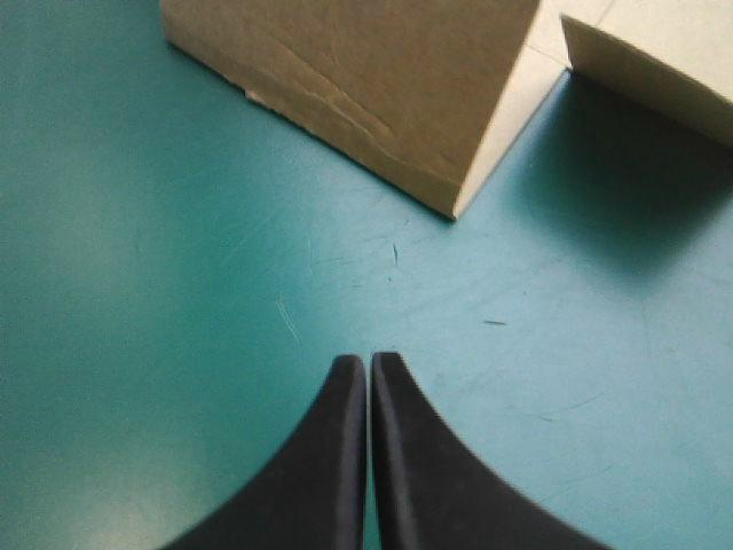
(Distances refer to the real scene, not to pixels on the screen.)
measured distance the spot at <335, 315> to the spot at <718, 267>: 6.1 inches
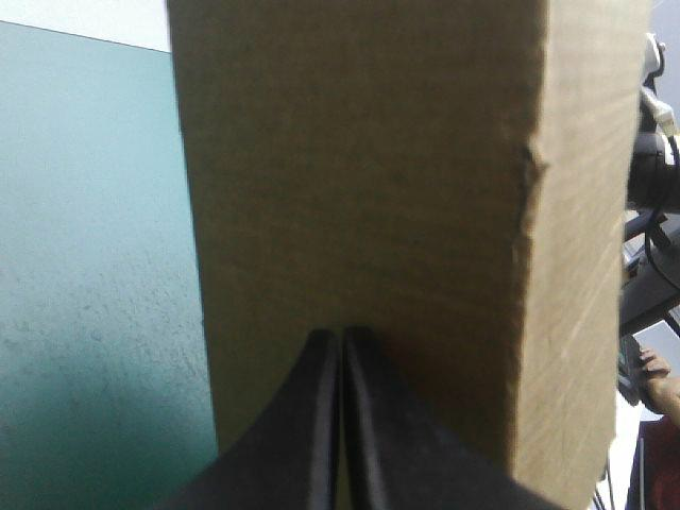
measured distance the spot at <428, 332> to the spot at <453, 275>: 0.6 inches
